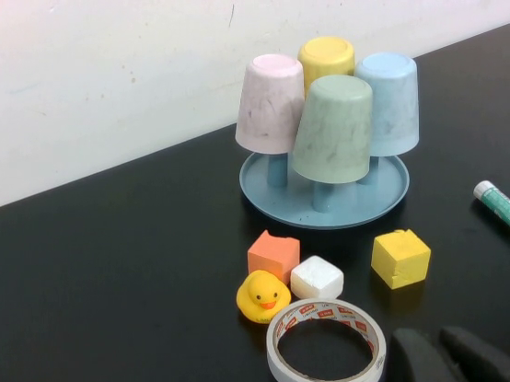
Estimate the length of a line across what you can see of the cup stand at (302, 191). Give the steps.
True size ≈ 18.2 cm
Endpoints: (242, 190), (406, 193)
Size in pixels = √((406 − 242)² + (193 − 190)²) = 164 px
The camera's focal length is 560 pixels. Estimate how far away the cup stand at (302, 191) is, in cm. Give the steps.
Distance from the camera = focal length × true size / size in pixels = 560 × 18.2 / 164 = 62.1 cm
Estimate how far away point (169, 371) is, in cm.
45.1
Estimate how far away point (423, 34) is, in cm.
99.1
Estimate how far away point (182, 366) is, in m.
0.455
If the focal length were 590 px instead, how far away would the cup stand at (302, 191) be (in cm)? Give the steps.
Distance from the camera = focal length × true size / size in pixels = 590 × 18.2 / 164 = 65.5 cm
